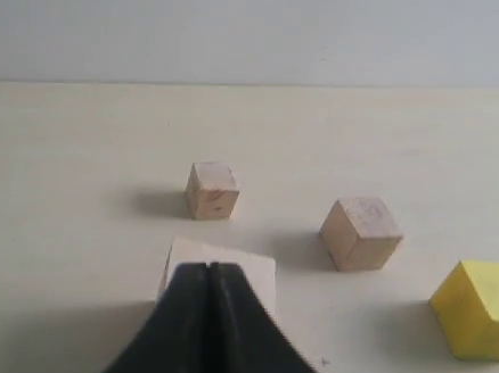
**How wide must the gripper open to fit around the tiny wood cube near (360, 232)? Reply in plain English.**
Roughly 6.7 cm.

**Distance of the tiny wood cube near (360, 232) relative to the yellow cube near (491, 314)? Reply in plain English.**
It's about 12.1 cm.

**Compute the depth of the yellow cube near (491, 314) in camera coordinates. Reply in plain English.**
That's 46.2 cm.

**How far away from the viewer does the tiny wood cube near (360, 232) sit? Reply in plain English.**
I'd estimate 51.5 cm.

